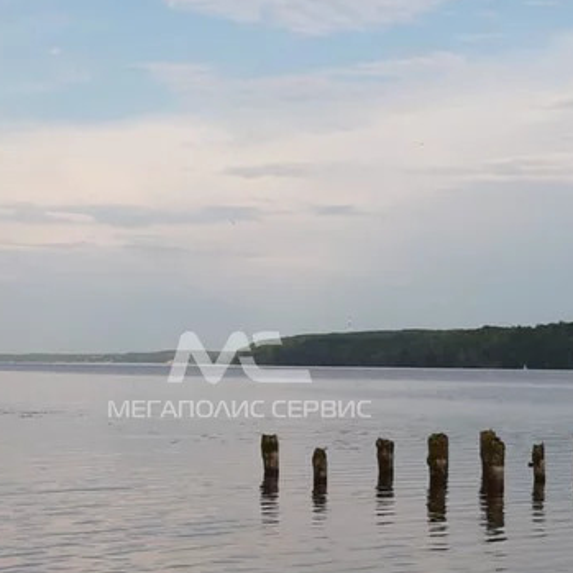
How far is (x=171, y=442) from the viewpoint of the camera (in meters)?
57.5

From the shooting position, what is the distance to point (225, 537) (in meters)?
26.3

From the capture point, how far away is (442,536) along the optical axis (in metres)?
27.2

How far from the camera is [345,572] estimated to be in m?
22.3

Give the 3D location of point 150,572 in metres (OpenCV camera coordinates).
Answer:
(-2.06, 4.32, 21.56)

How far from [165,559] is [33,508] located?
26.5 feet

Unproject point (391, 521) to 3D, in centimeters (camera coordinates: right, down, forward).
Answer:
(219, 490, 2991)

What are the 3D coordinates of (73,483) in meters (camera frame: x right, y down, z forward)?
(-5.55, 5.13, 37.16)

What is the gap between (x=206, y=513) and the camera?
100ft

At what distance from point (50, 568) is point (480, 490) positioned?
17487mm

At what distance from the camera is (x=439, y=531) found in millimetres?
28090

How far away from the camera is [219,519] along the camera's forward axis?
29.4m

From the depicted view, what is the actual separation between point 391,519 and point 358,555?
6054mm

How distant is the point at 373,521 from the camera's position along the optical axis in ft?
97.9

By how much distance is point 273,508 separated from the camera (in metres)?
32.0
